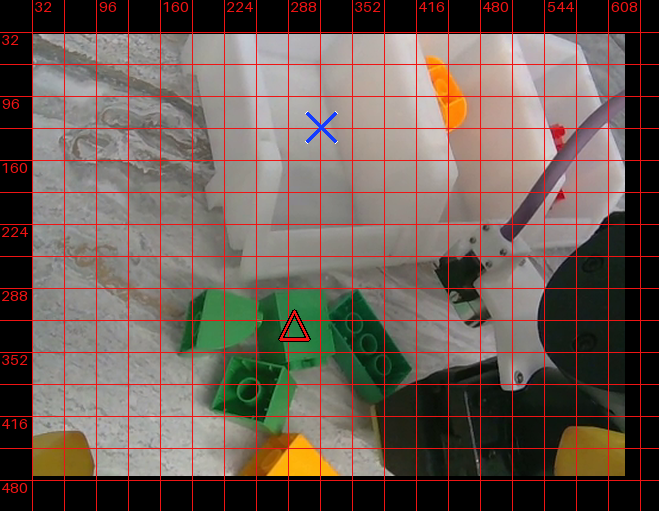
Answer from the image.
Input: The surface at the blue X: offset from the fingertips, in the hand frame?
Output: Right by 0.0 centimeters, up by 2.7 centimeters, forward by 28.8 centimeters
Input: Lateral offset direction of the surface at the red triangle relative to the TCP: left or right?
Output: Left
